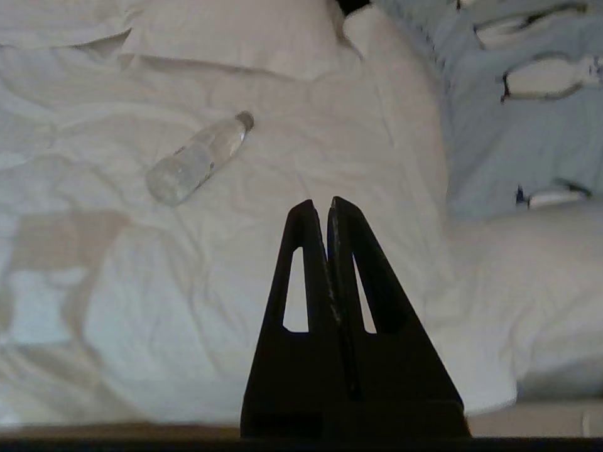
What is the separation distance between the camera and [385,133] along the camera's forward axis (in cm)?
71.5

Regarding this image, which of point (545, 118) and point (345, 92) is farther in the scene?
point (345, 92)

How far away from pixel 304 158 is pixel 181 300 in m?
0.303

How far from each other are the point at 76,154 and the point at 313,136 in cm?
38.8

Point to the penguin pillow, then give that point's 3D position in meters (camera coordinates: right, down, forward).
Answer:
(553,125), at (0.265, -0.106, 0.428)

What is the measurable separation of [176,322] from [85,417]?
0.477 ft

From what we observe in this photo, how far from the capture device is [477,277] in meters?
0.477

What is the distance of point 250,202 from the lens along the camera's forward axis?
23.56 inches

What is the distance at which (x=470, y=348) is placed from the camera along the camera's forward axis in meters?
0.451

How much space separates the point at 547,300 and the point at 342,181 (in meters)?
0.319

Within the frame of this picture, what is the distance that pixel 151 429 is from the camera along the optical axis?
0.469m

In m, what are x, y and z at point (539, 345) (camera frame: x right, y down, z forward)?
(0.256, 0.129, 0.438)

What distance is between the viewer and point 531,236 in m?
0.459

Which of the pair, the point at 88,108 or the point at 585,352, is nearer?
the point at 585,352

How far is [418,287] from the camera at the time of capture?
511 millimetres

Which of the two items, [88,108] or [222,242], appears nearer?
[222,242]

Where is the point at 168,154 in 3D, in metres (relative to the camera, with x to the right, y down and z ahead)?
(-0.215, -0.115, 0.657)

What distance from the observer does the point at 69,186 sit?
60.3cm
